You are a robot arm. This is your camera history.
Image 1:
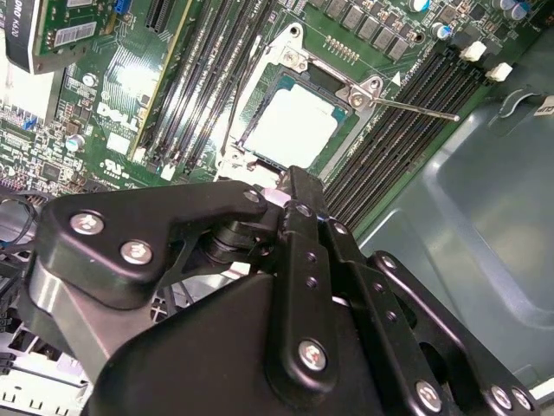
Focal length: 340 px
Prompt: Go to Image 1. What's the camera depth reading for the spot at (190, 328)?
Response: around 6.5 cm

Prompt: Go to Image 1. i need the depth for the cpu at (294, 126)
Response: around 21.2 cm

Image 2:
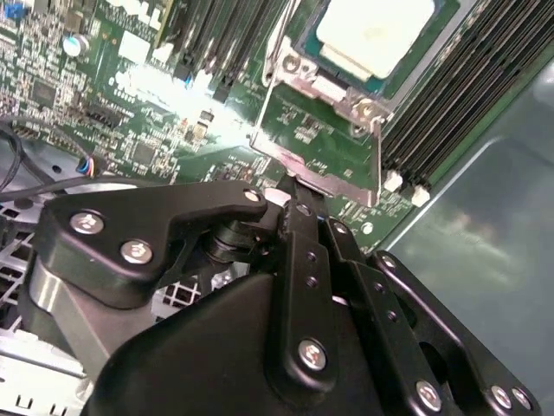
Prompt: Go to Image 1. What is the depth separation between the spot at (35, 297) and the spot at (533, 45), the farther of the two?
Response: around 11.9 cm

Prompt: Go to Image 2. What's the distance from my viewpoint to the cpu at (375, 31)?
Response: around 15.9 cm

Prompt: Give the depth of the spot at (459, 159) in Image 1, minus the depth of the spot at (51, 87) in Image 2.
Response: 3.2 cm

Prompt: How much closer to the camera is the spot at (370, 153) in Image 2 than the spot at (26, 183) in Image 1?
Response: 4.5 cm

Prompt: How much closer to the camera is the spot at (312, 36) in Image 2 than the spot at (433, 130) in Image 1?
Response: 5.5 cm

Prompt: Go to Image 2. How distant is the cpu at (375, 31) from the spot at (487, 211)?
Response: around 10.5 cm

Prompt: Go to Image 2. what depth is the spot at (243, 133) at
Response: around 19.6 cm

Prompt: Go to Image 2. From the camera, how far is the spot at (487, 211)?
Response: around 17.3 cm

